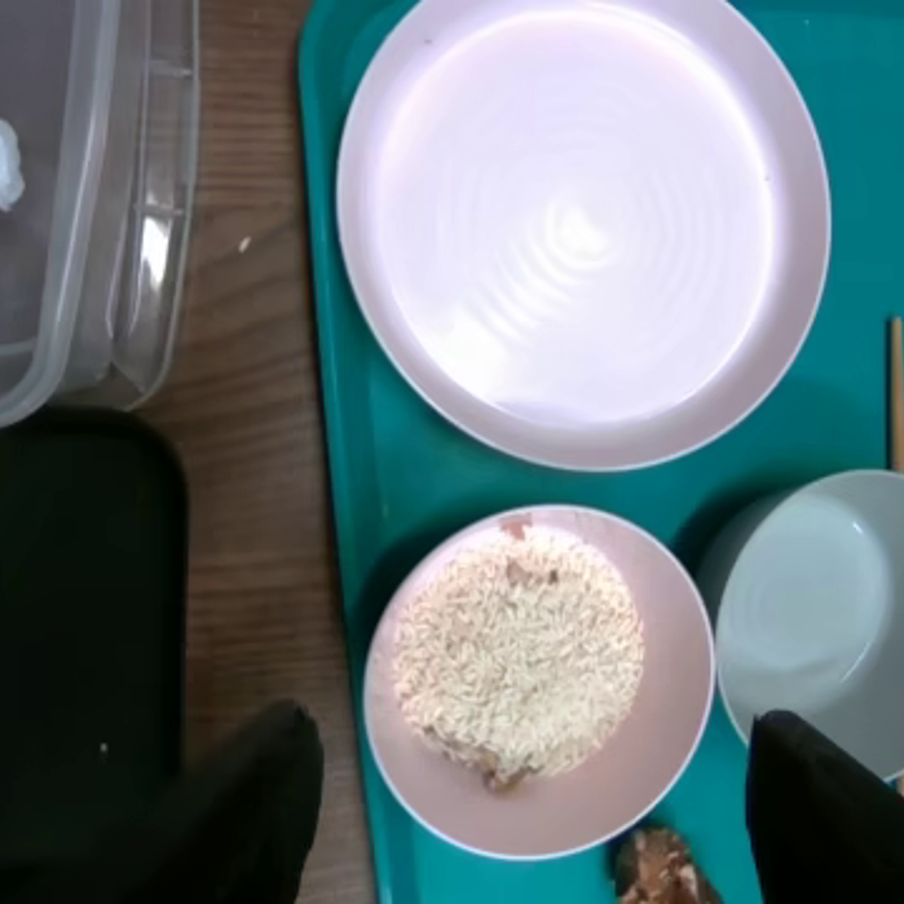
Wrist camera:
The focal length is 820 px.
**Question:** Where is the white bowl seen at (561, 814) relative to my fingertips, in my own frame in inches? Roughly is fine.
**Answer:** right: 0 inches, down: 7 inches and forward: 5 inches

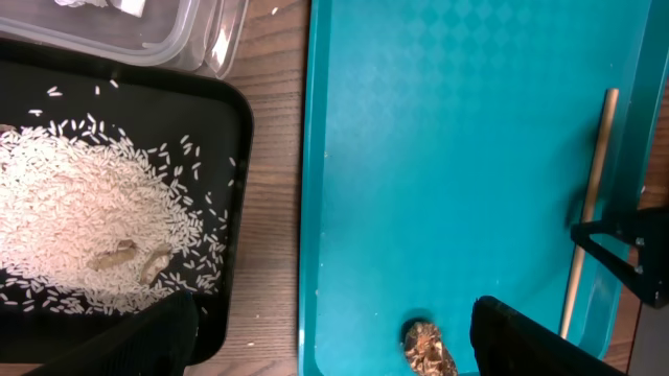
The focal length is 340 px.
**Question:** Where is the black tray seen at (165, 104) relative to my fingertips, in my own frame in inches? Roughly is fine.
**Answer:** left: 4 inches, up: 1 inch and forward: 6 inches

